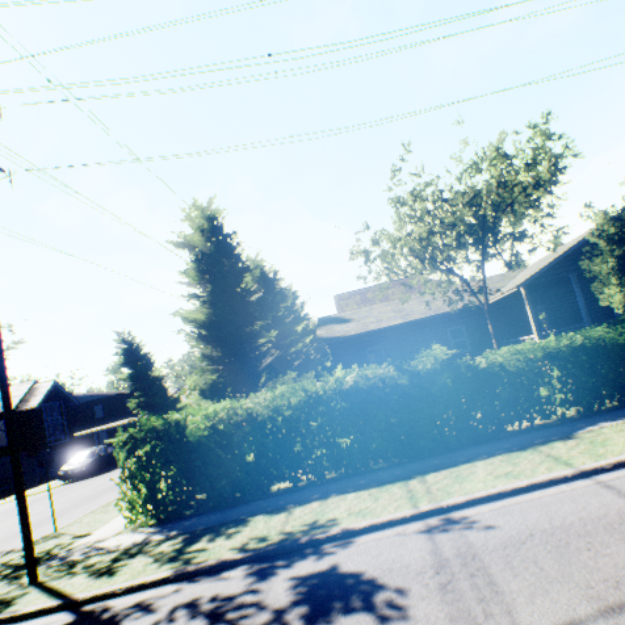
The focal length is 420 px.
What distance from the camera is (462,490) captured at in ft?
22.5

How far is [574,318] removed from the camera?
77.8ft

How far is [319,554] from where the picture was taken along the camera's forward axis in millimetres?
6220

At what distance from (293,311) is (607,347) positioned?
23.2m

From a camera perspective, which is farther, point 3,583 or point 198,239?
point 198,239

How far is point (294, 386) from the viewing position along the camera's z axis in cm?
1047

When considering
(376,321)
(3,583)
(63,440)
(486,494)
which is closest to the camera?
(486,494)

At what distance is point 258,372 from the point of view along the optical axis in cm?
1704

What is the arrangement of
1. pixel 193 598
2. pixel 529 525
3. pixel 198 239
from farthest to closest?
pixel 198 239, pixel 193 598, pixel 529 525

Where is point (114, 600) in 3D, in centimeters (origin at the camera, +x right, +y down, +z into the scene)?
(-301, 446, 670)

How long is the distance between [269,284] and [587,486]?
72.5ft

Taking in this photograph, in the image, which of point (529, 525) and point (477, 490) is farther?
point (477, 490)

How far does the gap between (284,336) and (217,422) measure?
51.3ft

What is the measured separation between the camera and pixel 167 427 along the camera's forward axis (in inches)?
430

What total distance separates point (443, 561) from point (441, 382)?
17.8 feet

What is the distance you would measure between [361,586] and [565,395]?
7559 mm

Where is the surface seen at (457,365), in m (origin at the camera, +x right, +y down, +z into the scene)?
(3.77, 1.40, 10.49)

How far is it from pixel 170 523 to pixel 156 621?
4.78 meters

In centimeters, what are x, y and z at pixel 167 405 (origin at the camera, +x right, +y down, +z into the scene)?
(-1776, 1167, 5403)

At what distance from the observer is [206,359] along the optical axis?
1694 centimetres

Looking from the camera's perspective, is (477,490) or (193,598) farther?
(477,490)

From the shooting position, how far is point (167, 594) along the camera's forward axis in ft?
20.9

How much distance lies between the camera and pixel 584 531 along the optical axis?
15.4ft
